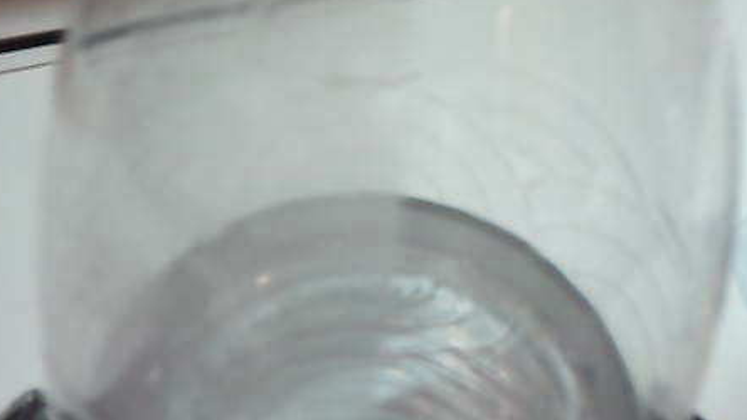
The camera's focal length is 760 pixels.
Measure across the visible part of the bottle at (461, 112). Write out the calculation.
Physical size ≈ 30.7 cm
Endpoints: (54, 112), (736, 112)
Size in pixels = 736 - 54 = 682 px
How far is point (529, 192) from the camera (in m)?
0.288
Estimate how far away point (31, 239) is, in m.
0.265
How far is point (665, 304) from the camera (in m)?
0.266
